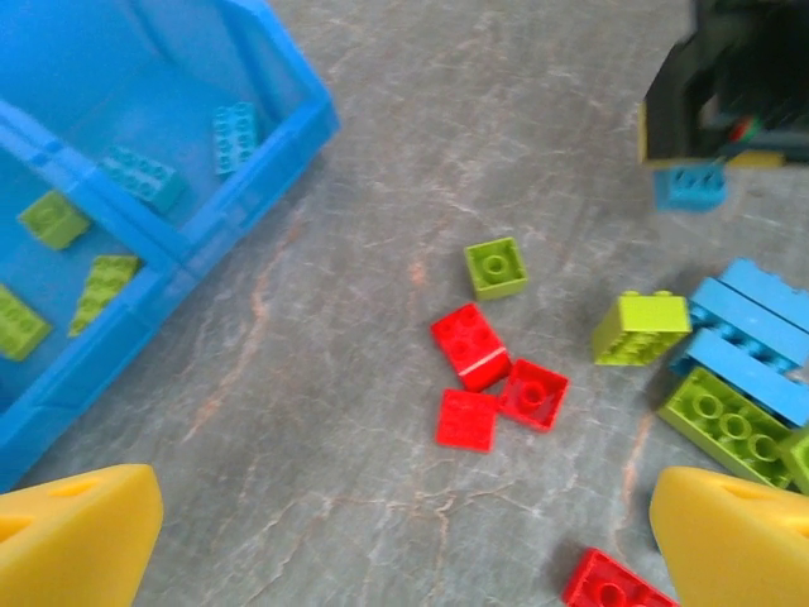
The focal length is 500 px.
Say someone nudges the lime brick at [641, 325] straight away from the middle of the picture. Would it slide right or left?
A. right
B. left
A.

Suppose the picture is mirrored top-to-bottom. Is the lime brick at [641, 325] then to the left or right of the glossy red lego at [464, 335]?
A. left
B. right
B.

